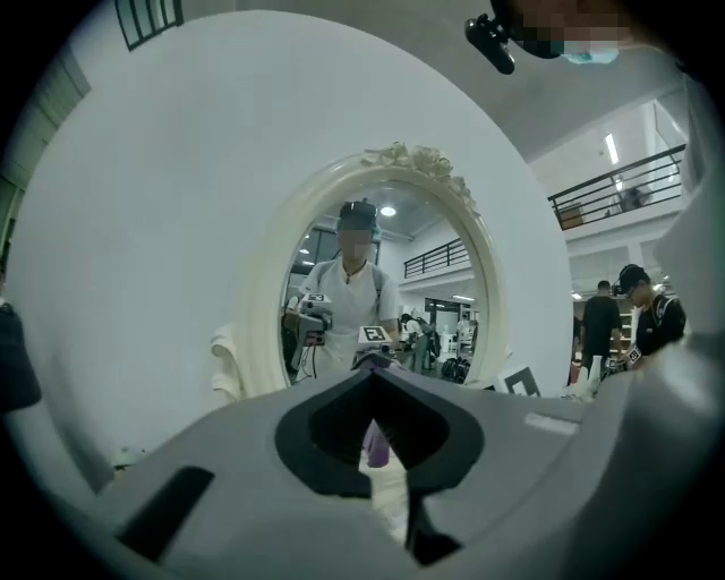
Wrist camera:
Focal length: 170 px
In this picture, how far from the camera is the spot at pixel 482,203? 40.1 cm
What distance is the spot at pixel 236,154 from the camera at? 20.2 cm
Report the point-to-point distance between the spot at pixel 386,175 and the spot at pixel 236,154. 27.6 cm
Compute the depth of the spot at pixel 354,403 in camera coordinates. 8.3 cm
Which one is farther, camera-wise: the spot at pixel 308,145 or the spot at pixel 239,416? The spot at pixel 308,145
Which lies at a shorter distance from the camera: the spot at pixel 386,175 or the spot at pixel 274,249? The spot at pixel 274,249
